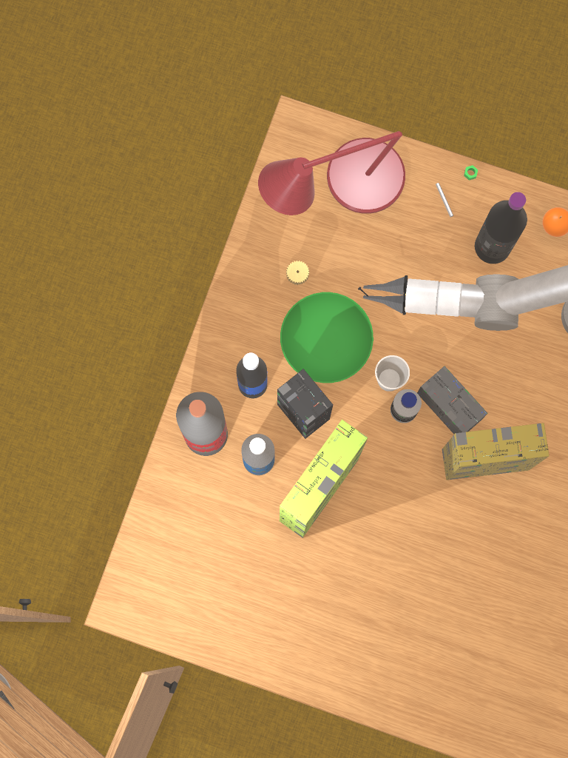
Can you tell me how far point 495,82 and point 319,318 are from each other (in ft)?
4.435

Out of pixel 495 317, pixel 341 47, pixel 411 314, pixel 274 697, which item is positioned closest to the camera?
pixel 495 317

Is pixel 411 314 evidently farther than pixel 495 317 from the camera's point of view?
Yes

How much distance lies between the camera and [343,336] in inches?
109.83

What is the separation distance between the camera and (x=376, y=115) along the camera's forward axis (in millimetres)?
3802

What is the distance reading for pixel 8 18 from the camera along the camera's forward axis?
385.1cm

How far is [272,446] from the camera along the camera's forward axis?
2605mm

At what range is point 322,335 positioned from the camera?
109.84 inches

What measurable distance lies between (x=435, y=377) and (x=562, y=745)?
75.3 cm

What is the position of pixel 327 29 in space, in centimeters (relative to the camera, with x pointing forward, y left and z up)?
(385.0, -12.2, 98.5)

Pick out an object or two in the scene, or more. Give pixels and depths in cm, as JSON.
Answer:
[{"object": "box", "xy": [304, 403], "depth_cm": 259.0}]

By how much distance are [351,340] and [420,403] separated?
210 mm

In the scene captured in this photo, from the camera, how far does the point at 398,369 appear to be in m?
2.760

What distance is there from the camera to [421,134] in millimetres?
3792

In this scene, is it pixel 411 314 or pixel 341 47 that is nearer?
pixel 411 314

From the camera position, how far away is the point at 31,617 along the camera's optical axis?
9.757 ft

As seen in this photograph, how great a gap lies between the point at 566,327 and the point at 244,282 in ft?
2.186

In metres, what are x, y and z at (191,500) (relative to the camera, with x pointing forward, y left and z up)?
(2.727, 0.186, -0.242)
